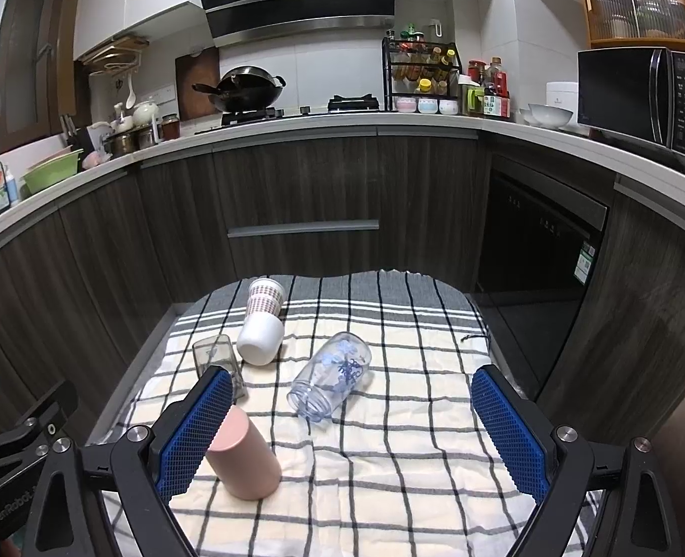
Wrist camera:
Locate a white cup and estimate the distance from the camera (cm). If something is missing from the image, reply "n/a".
x=261, y=338, 43.9 cm

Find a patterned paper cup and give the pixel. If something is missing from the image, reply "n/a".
x=262, y=299

